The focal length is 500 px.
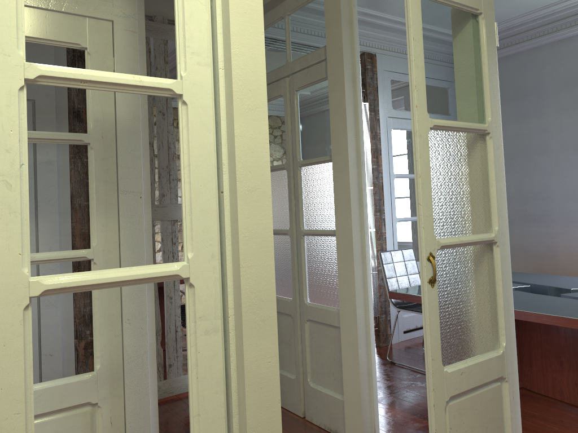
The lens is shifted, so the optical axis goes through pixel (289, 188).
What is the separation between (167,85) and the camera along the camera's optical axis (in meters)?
1.18

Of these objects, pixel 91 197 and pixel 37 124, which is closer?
pixel 91 197

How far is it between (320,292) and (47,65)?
225 centimetres

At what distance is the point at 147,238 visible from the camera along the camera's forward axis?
1.99m

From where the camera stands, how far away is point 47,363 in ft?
10.2

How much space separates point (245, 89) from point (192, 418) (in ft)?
2.63

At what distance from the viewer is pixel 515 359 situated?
1975 millimetres

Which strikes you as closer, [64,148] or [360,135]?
[360,135]

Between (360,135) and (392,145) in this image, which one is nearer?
(360,135)

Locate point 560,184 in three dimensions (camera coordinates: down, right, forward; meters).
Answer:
(-0.04, 2.54, 4.68)

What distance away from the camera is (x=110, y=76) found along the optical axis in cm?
111

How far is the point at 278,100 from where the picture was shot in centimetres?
334

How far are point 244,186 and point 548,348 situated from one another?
293 cm

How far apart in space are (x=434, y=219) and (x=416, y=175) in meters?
0.17

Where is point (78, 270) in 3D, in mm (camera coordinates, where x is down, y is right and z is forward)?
(535, -1377, 3265)

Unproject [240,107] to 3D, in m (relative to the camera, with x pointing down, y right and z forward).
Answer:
(-0.20, -0.12, 1.24)

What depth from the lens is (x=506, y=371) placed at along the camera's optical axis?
76.3 inches

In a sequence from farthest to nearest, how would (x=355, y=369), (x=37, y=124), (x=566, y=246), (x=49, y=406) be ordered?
1. (x=566, y=246)
2. (x=37, y=124)
3. (x=355, y=369)
4. (x=49, y=406)

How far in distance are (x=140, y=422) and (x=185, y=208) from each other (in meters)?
1.17

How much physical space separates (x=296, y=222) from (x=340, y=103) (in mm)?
884

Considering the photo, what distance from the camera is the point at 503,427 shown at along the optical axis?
1.93 metres

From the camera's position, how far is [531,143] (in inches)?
193

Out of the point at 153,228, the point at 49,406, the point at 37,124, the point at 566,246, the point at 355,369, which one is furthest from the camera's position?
the point at 566,246
